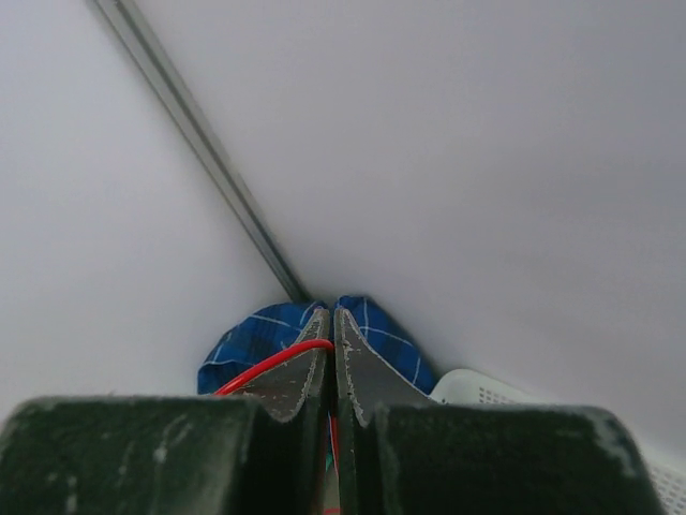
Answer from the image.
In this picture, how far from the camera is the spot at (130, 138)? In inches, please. About 20.5 in
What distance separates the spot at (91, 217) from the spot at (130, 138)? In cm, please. About 10.8 cm
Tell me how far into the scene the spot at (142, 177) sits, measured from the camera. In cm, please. About 54.5 cm
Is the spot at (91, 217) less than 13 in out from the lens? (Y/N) N
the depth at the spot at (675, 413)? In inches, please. About 16.2 in
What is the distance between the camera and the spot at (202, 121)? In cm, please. About 55.2 cm
